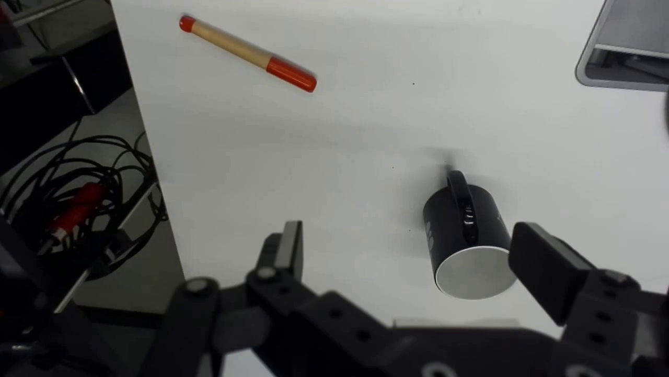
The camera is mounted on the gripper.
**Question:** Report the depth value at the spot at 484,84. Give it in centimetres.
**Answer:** 37.2 centimetres.

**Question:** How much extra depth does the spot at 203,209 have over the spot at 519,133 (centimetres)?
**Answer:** 8.6 centimetres.

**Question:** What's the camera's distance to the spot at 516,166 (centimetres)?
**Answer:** 42.5 centimetres.

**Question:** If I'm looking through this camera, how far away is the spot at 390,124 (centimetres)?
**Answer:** 40.2 centimetres.

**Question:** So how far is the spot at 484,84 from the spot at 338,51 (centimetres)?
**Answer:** 14.4 centimetres.

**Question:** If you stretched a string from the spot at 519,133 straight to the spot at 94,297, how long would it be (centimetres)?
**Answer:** 194.5 centimetres.

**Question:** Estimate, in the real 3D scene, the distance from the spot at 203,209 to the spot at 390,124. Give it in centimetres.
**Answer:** 25.8 centimetres.

